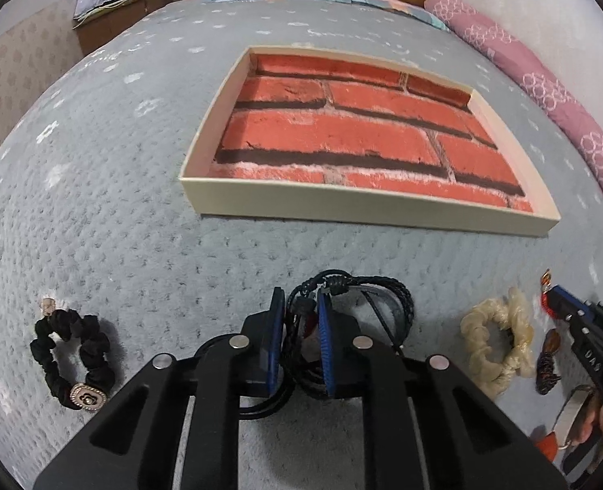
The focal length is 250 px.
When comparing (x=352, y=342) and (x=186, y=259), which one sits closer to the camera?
(x=352, y=342)

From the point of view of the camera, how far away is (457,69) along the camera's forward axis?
40.2 centimetres

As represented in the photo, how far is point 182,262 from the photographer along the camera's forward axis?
13.9cm

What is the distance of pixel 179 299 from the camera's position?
0.128m

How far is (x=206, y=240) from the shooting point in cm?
14.8

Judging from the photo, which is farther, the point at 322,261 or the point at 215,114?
the point at 215,114

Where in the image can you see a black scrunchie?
(72, 356)

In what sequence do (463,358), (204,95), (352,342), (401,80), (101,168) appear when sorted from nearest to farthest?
(352,342) < (463,358) < (101,168) < (204,95) < (401,80)

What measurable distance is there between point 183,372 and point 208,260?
0.285 feet

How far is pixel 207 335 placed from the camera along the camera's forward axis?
12.2cm

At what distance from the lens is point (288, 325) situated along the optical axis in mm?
117

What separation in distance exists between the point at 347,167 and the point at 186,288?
0.142m

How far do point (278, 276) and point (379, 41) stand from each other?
0.574 meters

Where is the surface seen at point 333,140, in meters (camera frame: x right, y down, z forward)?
(0.027, -0.088, 0.198)

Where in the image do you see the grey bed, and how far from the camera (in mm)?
[178,258], 139 mm

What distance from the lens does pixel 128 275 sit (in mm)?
129

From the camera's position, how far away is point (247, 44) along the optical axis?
1.075ft

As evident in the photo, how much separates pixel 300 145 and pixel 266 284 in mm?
117

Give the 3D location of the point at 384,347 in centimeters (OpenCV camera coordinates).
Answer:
(2.6, 3.2, 7.1)
